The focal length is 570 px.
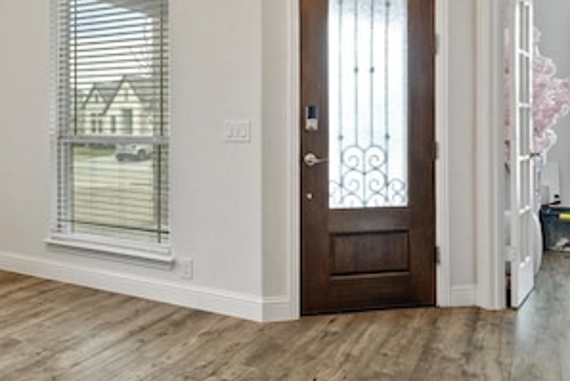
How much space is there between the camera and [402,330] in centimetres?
361

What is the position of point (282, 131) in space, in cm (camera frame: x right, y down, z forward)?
(-4, -37, 358)

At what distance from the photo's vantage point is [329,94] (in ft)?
12.2

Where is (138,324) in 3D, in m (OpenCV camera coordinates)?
(-0.89, 0.80, 3.41)

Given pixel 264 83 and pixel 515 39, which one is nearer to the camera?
pixel 264 83

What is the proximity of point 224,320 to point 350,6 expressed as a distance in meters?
2.13

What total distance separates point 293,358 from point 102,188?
1936 mm

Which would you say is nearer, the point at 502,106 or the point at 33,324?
the point at 33,324

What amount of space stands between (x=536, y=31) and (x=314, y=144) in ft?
11.3

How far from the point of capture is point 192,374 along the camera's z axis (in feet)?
9.17

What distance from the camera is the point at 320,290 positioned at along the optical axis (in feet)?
12.4

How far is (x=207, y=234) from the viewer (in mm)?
3718

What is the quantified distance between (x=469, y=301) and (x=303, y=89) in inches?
70.1

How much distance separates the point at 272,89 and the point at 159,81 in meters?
0.84

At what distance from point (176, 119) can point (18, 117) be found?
1.52 meters

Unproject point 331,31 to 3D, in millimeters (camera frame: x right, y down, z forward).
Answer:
(279, -1019, 3691)

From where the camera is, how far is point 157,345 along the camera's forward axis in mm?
3117

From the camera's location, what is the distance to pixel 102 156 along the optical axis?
410 centimetres

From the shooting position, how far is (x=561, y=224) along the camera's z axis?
6041mm

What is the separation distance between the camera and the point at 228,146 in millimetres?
3611

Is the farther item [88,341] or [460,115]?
[460,115]
